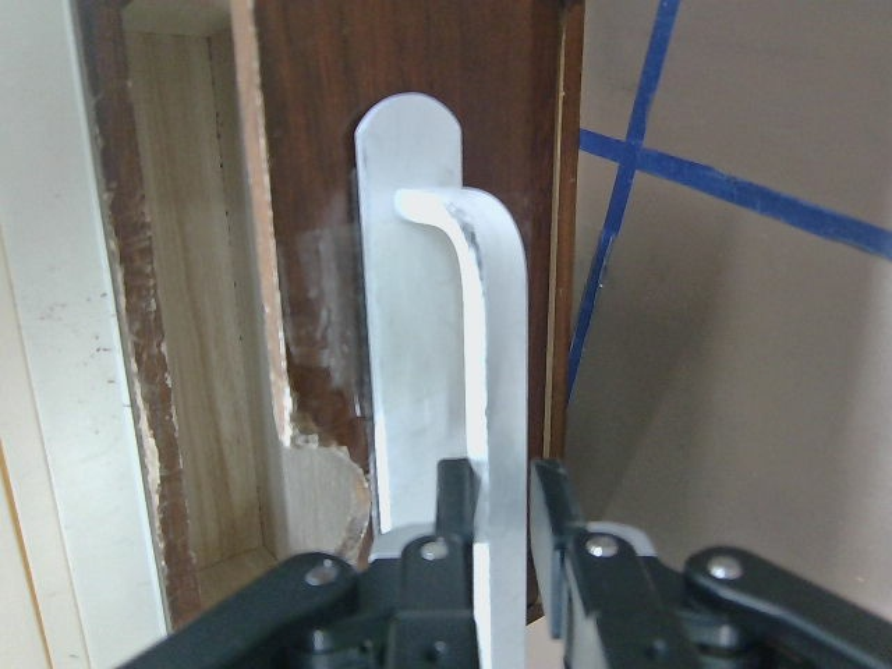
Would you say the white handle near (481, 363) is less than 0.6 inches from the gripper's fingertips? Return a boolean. False
